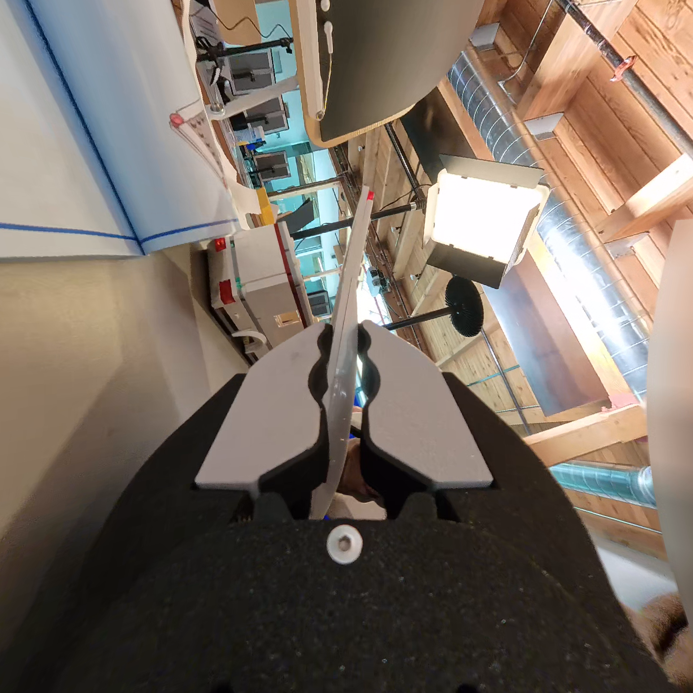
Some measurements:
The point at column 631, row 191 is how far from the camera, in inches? Maybe 83.8in.
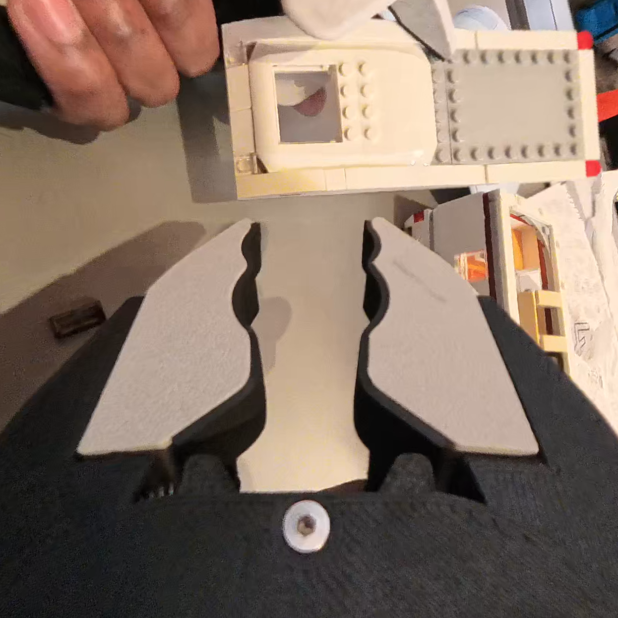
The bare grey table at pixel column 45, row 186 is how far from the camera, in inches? Maybe 5.6in.
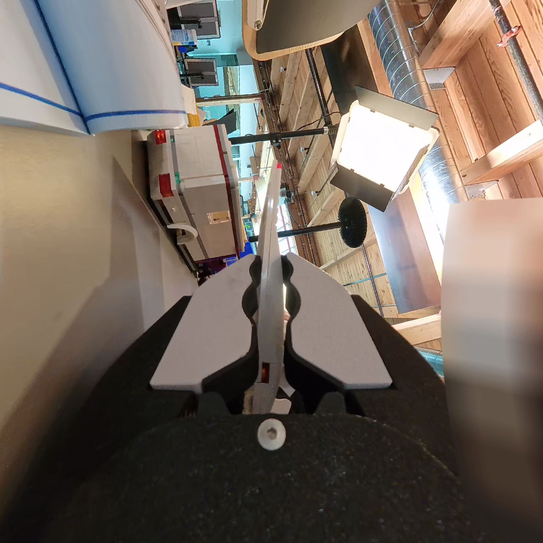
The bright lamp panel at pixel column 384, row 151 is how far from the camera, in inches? Maybe 29.3in.
